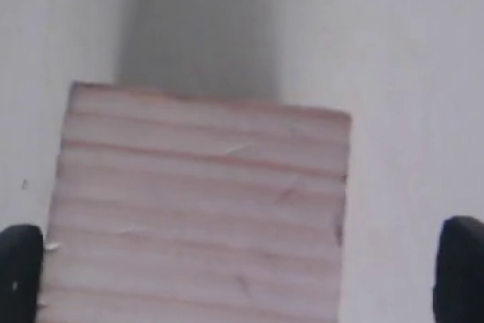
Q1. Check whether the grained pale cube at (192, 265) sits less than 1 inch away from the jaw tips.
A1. Yes.

